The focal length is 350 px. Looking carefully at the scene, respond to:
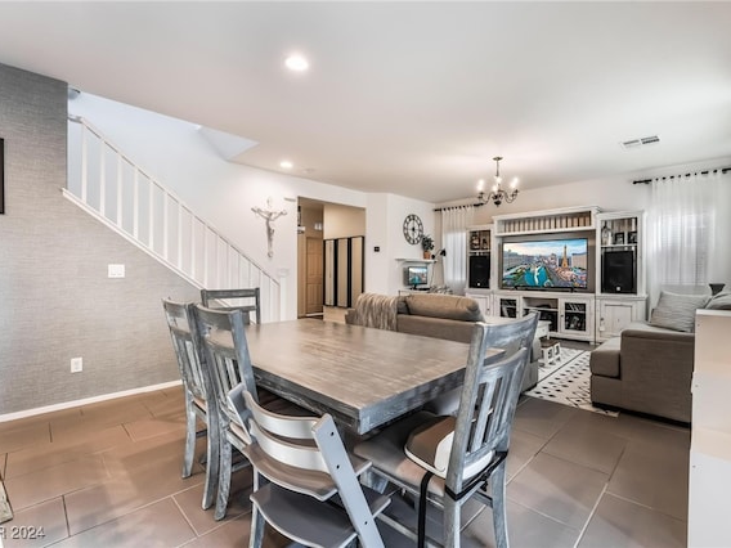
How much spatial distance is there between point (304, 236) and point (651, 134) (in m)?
6.77

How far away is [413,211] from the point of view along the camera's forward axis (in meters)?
7.20

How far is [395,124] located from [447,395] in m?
2.70

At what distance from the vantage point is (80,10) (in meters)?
2.09

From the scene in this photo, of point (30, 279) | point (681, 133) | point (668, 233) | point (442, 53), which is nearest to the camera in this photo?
point (442, 53)

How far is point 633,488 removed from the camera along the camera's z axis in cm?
177

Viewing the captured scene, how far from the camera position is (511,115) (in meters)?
3.20

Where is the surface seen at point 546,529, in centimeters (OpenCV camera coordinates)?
(81, 114, 151)

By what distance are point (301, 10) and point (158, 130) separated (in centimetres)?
325

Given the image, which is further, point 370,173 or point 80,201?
point 370,173

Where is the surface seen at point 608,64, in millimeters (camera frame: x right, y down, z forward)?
(1707, -1468, 2346)

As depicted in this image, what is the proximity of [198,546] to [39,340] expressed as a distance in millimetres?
2393

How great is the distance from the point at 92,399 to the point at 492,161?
16.6 ft

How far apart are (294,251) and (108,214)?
7.82 ft

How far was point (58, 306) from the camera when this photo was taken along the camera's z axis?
2.94 metres

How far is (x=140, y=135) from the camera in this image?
4264 millimetres

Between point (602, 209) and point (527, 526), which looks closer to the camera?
point (527, 526)

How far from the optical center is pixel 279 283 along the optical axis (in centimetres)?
514

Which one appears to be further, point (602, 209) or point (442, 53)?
point (602, 209)

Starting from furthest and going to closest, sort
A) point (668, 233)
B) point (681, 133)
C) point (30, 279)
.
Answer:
point (668, 233) > point (681, 133) > point (30, 279)

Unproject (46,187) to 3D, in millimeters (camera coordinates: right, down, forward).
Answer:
(-2518, -690, 2895)

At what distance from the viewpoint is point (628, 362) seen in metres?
2.65

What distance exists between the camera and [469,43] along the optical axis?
2.19 m
